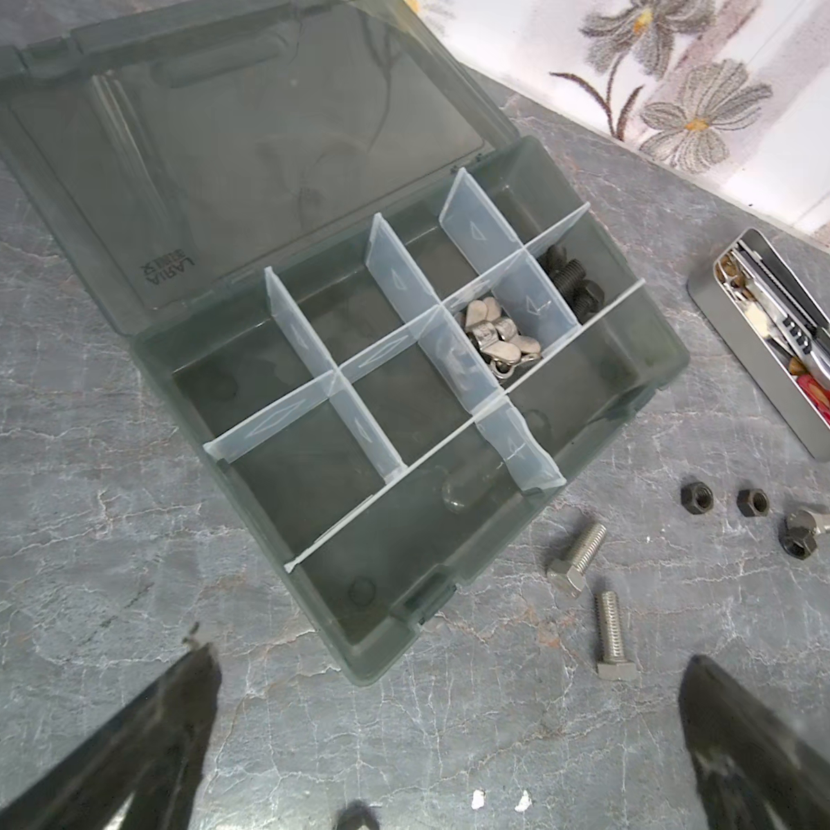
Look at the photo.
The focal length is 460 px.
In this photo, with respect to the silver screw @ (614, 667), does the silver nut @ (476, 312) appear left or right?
Left.
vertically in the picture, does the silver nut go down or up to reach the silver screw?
Down.
